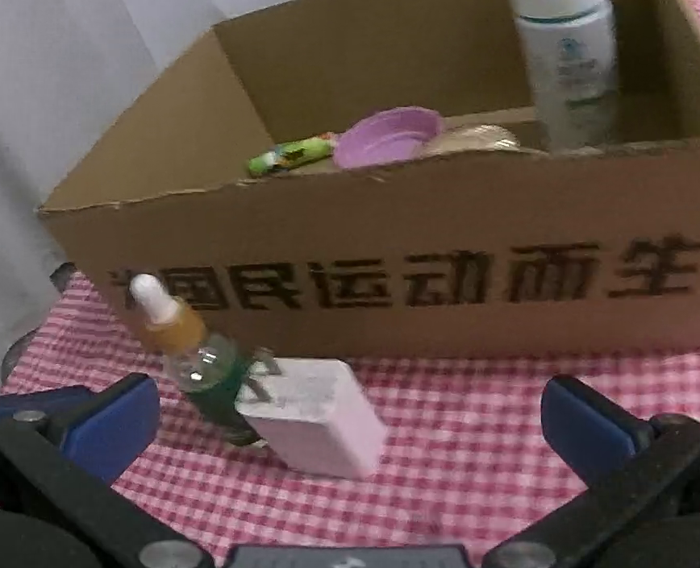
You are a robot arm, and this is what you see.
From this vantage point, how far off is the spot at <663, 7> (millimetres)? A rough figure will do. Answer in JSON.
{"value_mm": 268}

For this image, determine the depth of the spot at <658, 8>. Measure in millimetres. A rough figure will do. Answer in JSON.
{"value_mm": 290}

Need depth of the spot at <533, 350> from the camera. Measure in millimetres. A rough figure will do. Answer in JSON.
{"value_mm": 250}

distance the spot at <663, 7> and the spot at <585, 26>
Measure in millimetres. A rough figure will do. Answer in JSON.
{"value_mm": 51}

